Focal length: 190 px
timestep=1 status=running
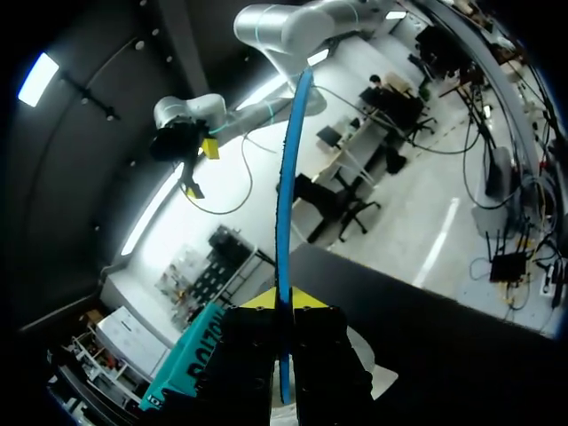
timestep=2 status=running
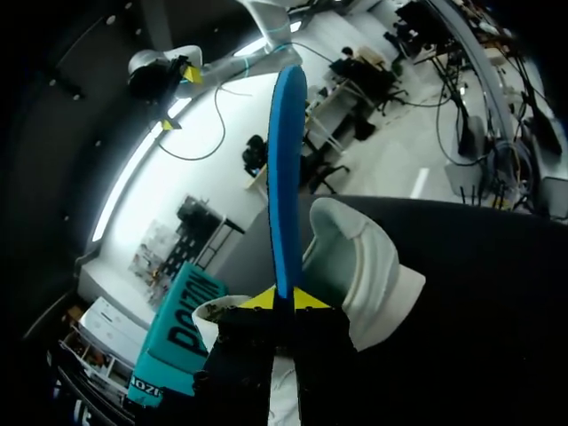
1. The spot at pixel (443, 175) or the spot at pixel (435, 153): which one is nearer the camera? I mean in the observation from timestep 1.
The spot at pixel (443, 175) is closer to the camera.
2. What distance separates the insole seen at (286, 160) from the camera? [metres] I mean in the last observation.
Maybe 0.1 metres.
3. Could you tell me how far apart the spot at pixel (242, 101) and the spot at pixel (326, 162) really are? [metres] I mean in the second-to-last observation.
Somewhere around 1.8 metres.
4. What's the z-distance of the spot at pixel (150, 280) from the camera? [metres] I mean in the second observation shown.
2.6 metres from the camera.
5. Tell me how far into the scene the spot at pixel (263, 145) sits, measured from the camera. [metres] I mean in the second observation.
Estimated at 1.9 metres.
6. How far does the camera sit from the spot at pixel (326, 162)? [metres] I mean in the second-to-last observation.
Looks like 3.1 metres.
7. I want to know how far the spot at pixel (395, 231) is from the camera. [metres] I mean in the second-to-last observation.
It's about 1.5 metres away.
